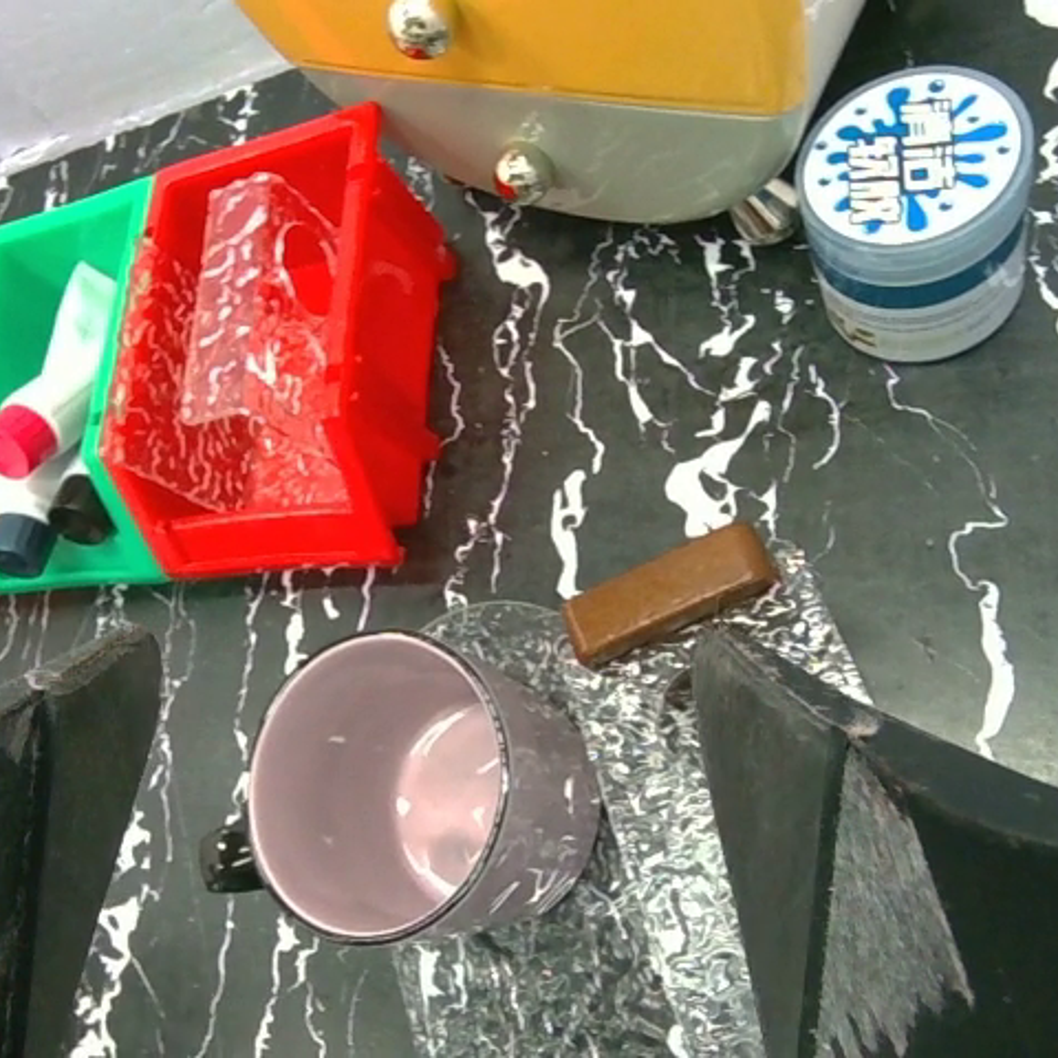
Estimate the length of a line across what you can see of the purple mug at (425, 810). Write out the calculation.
Actual size ≈ 10.9 cm
Edges: (256, 736), (575, 877)
Apparent size = sqrt((575 - 256)^2 + (877 - 736)^2) = 349 px
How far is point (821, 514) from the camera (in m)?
0.328
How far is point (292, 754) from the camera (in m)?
0.302
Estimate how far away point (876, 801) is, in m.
0.085
